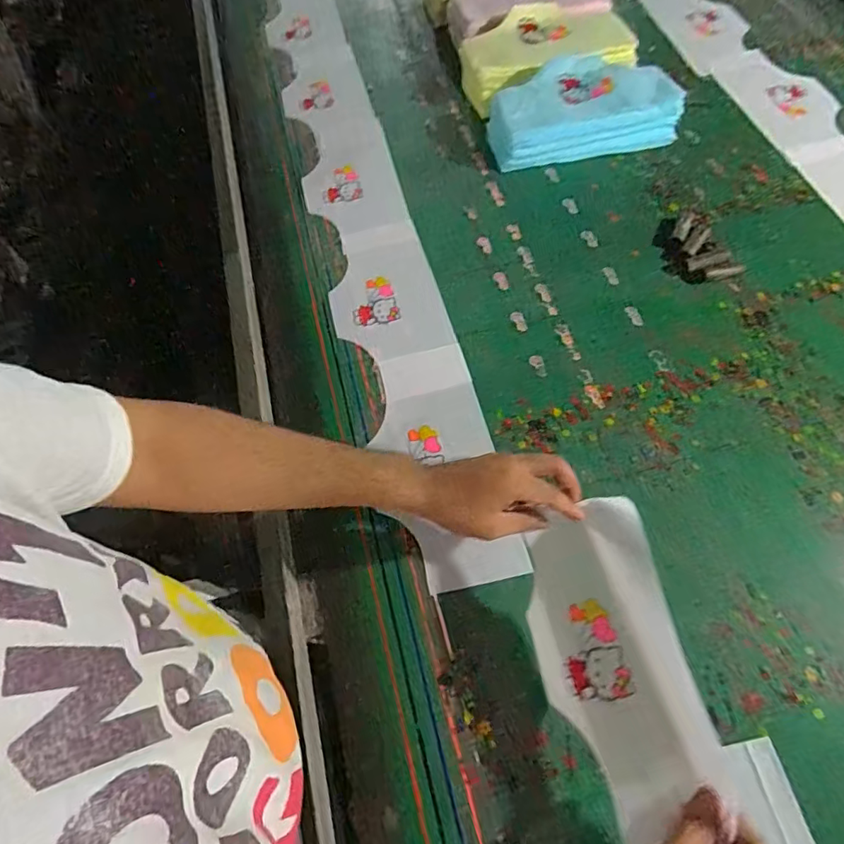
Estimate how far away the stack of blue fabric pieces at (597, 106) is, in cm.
86.3
